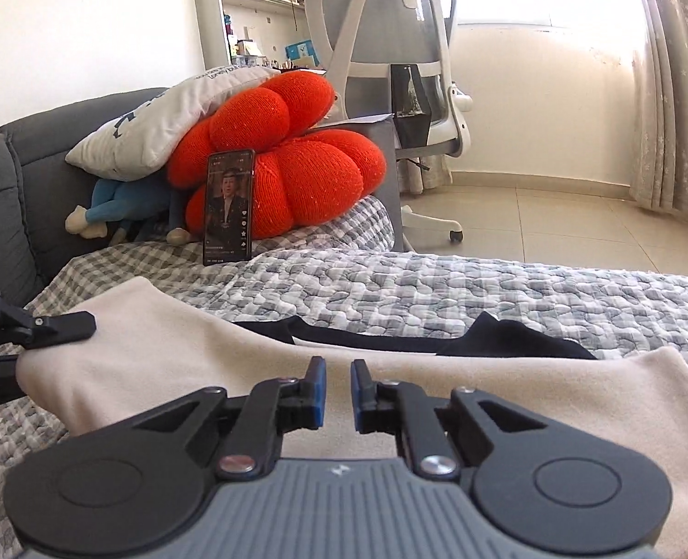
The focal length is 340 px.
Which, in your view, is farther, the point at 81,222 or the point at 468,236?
the point at 468,236

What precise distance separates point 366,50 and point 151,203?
0.695 m

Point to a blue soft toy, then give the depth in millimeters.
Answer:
[122, 203], 551 millimeters

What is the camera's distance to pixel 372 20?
74.4cm

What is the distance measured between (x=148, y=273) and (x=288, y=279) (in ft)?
0.912

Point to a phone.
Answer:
(227, 206)

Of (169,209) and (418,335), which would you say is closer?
(418,335)

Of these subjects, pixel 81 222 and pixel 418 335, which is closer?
pixel 418 335

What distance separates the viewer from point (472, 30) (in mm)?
1555

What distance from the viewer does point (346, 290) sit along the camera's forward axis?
1.071 ft

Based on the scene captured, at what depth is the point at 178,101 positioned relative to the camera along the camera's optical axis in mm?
486

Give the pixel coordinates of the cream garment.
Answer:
(252, 359)

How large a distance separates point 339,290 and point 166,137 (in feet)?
1.261

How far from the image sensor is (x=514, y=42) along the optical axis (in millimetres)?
1484

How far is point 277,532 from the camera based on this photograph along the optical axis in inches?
1.58

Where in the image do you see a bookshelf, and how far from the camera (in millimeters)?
[261,18], 1469 millimeters

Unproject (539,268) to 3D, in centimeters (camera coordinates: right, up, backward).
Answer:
(19.4, 1.1, -30.2)

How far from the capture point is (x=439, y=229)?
51.76 inches

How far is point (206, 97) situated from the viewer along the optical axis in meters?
0.515

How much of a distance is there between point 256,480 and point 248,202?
420mm

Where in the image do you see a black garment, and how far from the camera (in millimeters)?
[495, 340], 202 millimeters

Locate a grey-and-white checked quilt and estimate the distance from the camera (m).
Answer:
(427, 290), 0.303 m

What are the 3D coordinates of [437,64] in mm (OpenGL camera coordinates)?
(297, 675, -893)
